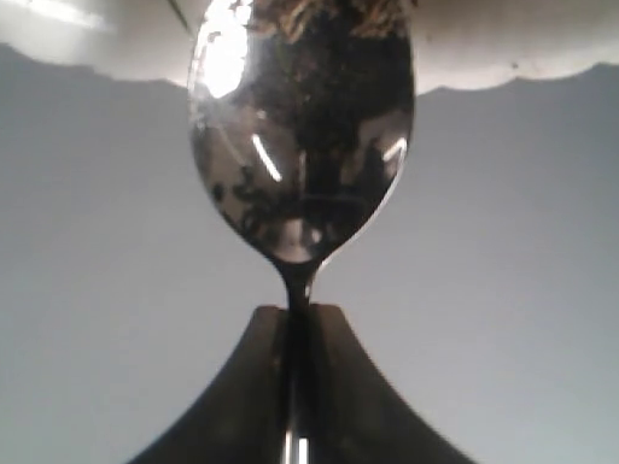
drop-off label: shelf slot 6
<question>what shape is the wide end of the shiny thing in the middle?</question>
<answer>it's a rounded oval.</answer>
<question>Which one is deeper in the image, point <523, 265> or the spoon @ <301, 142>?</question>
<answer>point <523, 265></answer>
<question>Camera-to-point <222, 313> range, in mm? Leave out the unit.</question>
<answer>644</answer>
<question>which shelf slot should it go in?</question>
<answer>it should go in shelf slot 6.</answer>
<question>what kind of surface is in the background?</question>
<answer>a plain grey surface</answer>
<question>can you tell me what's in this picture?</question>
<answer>a shiny, dark-looking spoon is held up by dark gripper fingers, with part of something white with a wavy edge behind it at the top.</answer>
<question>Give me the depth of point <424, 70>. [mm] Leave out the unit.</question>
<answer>120</answer>
